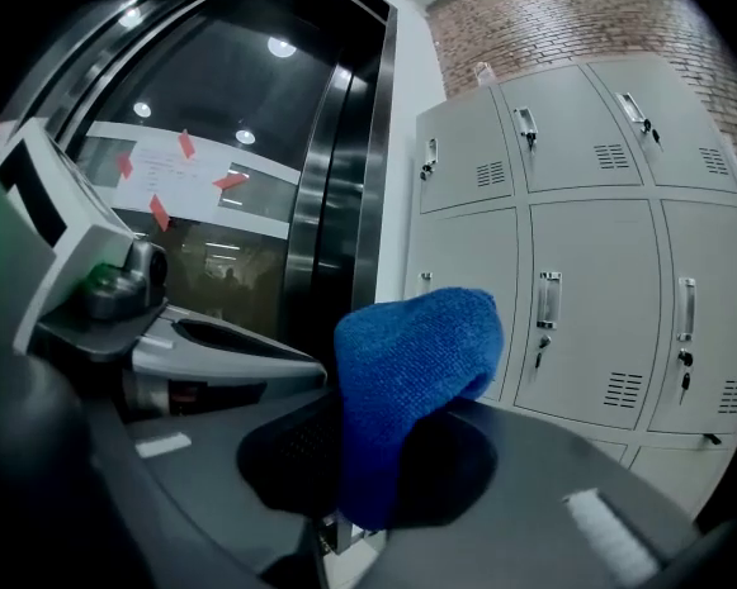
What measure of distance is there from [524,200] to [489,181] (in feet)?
0.338

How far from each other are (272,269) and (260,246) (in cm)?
7.2

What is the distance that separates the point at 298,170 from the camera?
539 millimetres

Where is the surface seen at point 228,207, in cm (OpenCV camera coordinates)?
(-37.7, -23.4, 42.5)

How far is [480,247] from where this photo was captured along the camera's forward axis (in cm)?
39.0

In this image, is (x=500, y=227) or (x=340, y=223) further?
(x=340, y=223)

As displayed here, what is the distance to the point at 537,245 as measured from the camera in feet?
0.974

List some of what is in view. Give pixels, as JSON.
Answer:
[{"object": "blue wad", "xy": [406, 383]}]

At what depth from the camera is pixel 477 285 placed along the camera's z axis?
38.9 centimetres

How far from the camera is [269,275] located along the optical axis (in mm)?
515

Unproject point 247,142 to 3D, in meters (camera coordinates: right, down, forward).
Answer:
(-0.361, -0.450, 0.425)

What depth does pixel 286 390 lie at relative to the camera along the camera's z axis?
9.1cm

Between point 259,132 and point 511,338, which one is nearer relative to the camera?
point 511,338

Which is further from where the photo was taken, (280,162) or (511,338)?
(280,162)

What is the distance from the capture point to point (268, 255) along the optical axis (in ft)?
1.670

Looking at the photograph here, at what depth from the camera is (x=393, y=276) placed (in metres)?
0.590

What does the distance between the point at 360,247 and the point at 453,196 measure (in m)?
0.282

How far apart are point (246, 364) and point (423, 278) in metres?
0.475
